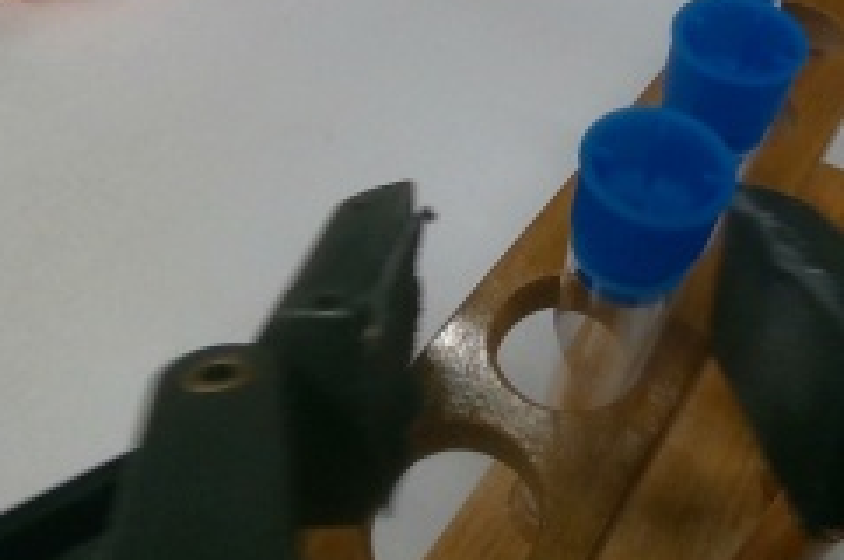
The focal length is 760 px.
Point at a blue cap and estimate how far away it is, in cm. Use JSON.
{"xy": [656, 176], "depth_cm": 6.9}
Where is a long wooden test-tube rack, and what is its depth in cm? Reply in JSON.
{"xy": [660, 540], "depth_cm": 16.0}
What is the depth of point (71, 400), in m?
0.202
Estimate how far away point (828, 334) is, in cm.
7.1
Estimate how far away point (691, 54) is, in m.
0.080
